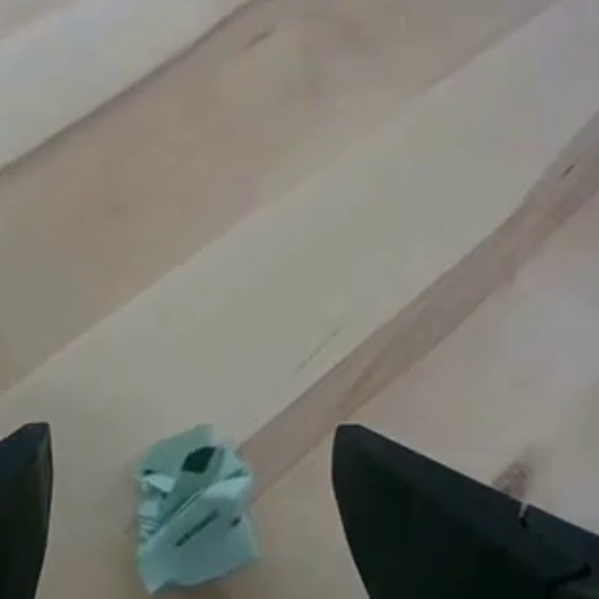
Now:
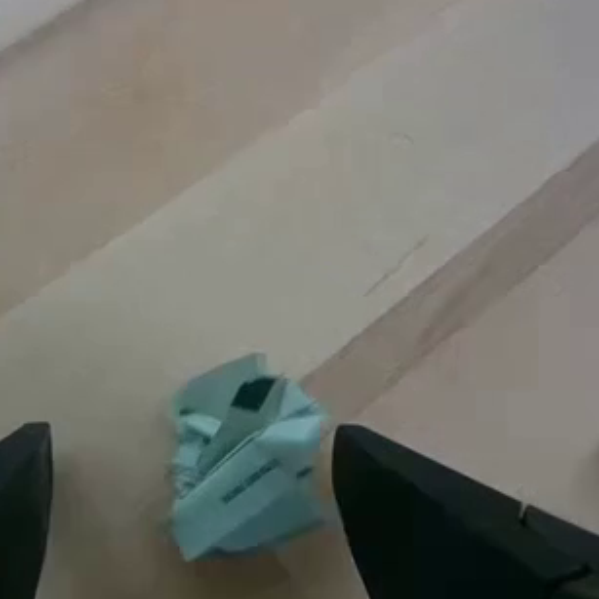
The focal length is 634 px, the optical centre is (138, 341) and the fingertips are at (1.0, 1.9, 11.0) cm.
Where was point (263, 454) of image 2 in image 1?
[206, 507]
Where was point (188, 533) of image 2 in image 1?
[150, 570]
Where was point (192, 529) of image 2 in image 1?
[153, 567]
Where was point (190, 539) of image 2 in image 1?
[151, 575]
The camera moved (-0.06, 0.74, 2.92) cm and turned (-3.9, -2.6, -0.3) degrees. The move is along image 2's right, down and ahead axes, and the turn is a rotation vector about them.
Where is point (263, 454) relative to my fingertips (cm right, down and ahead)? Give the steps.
Match in image 1: (206, 507)
Lens distortion: small
Without the rotation = (206, 507) rotated by (3.9, 2.6, 0.3) degrees = (233, 463)
Parallax in x = 233 − 263 = -30 px
Pixels from centre = 233 − 138 = 95 px
Depth = (focal length × move right − pixels from centre × move ahead) ÷ parallax = (634 × (-0.06) − 95 × 2.92) ÷ (-30) = (-38.04 − 277.4) ÷ (-30) = -315.44 ÷ (-30) = 10.5 cm
Right of the camera = (x − centre x) × depth ÷ focal length = (263 − 138) × 10.5 ÷ 634 = 2.1 cm
Down from the camera = (y − centre y) × depth ÷ focal length = (454 − 341) × 10.5 ÷ 634 = 1.9 cm
From the fingertips = (right, down, depth) − fingertips = (2.1, 1.9, 10.5) − (1.0, 1.9, 11.0) = (1.1, 0.0, -0.5) cm
Between the fingers? yes
